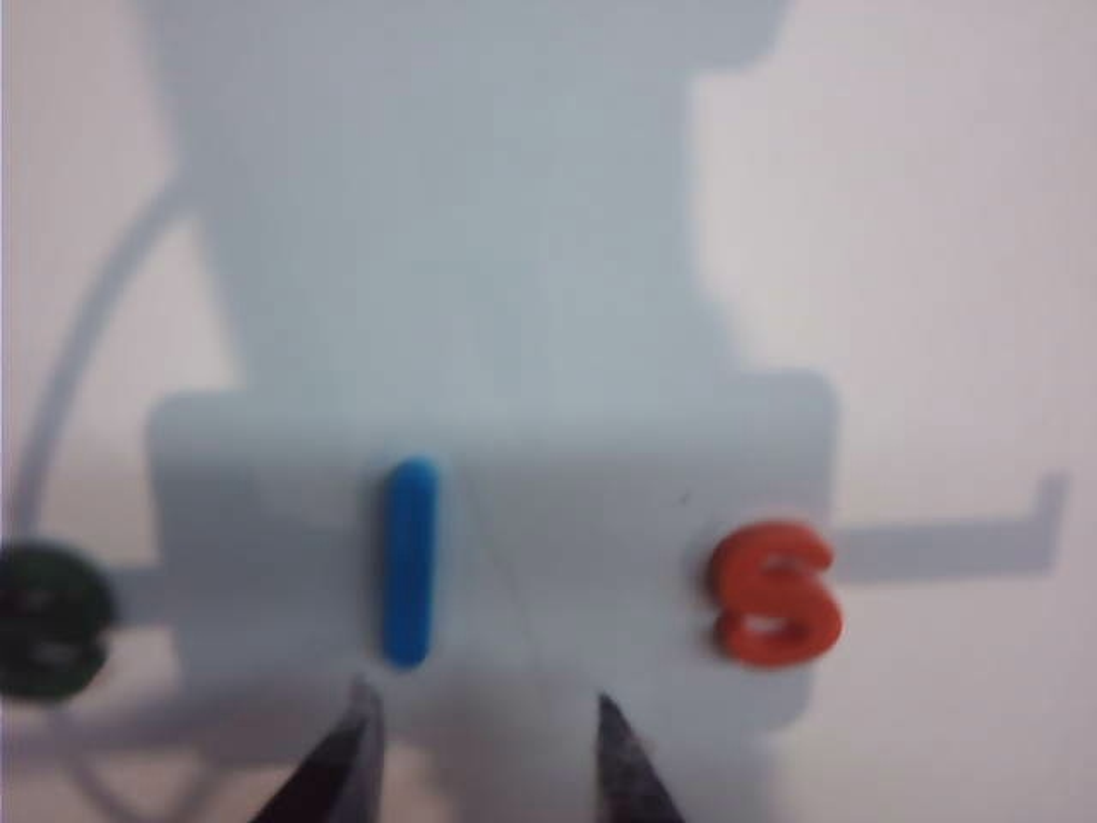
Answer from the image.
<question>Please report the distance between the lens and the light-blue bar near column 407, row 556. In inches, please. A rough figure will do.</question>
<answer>5 inches</answer>
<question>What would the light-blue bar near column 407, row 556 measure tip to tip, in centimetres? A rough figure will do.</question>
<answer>3 centimetres</answer>
